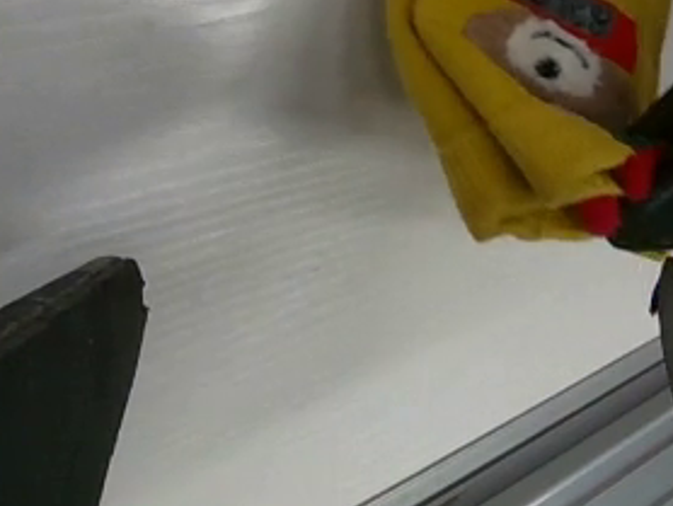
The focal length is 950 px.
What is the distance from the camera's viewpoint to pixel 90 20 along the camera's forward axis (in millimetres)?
157

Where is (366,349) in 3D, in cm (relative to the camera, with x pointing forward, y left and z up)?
(22.7, -0.8, -2.2)

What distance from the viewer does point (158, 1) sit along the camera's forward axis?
162 millimetres

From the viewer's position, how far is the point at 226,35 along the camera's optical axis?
171 millimetres

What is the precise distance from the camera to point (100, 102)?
0.537ft

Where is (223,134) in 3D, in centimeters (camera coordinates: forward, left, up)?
(18.0, 2.1, 2.3)

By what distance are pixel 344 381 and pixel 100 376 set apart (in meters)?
0.097

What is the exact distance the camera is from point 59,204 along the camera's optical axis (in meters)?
0.168

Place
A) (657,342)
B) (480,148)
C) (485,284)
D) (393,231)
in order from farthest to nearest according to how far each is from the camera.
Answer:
(657,342)
(485,284)
(393,231)
(480,148)

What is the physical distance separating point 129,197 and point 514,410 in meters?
0.143

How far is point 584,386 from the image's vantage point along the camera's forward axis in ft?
0.958

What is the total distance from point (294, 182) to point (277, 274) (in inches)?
0.81

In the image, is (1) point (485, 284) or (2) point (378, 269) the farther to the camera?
(1) point (485, 284)

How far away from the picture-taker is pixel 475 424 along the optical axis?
0.265m

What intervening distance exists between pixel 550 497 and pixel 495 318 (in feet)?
0.275

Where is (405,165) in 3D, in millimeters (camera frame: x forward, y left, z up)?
(209, -15, 19)

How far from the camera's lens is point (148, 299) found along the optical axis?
186 mm

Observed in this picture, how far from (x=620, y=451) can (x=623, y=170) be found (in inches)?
6.42

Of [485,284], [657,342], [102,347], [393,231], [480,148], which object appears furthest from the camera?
[657,342]

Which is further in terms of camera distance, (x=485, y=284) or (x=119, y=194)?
(x=485, y=284)

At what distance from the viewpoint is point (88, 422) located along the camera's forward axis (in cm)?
13.3

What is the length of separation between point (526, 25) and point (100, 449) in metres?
0.115
